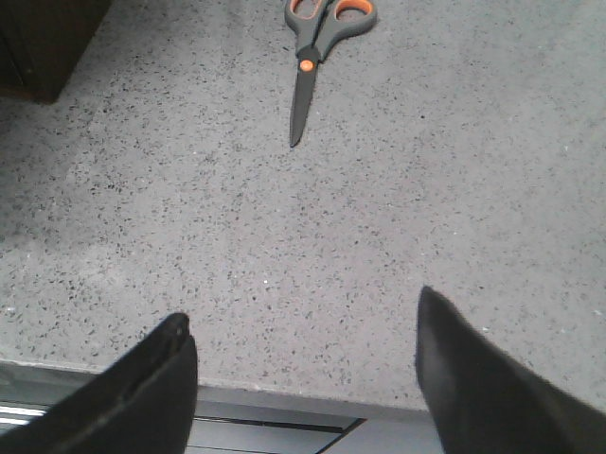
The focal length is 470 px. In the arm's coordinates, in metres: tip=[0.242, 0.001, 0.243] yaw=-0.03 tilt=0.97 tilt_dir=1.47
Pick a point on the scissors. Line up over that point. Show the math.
Scissors: at (318, 30)
Going straight down, the gripper lands at: (283, 442)
Gap right in the image ≈ 0.026 m
Gap up in the image ≈ 0.319 m
Image right, in the arm's axes = (cos(yaw), sin(yaw)) = (cos(-0.03), sin(-0.03)) = (1.000, -0.030)
Image up, in the arm's axes = (-sin(yaw), cos(yaw)) = (0.030, 1.000)
Move = gap right · image right + gap up · image up = 0.026 · (1.000, -0.030) + 0.319 · (0.030, 1.000) = (0.036, 0.318) m
Goal = tip + move = (0.242, 0.001) + (0.036, 0.318) = (0.278, 0.319) m
Length of the move = √(0.036² + 0.318²) = 0.320 m
Lined up before the move (within 0.02 m)? 0.320 ≥ 0.02, so no
